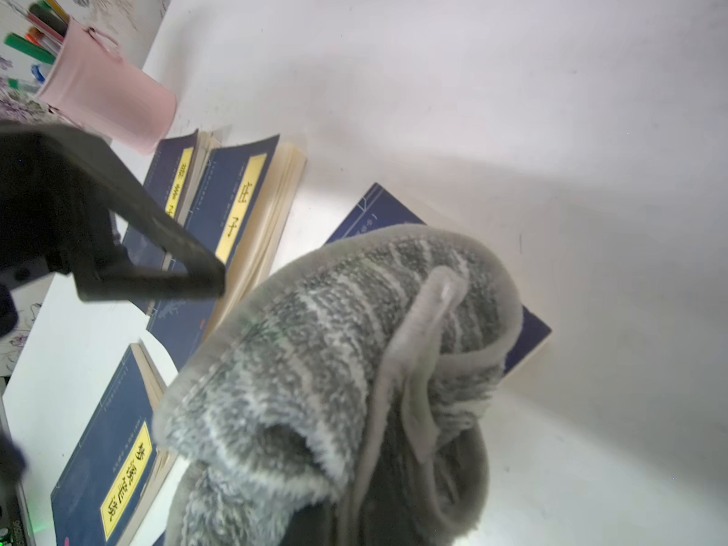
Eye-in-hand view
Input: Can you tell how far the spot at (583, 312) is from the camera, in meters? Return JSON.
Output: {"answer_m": 0.147}
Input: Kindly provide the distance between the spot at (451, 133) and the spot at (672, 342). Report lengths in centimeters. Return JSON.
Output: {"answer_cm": 14.2}
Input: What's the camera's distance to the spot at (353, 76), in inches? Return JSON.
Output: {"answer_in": 9.8}
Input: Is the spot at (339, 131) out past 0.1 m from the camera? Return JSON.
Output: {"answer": true}
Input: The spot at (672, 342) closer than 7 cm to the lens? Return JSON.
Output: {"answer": false}
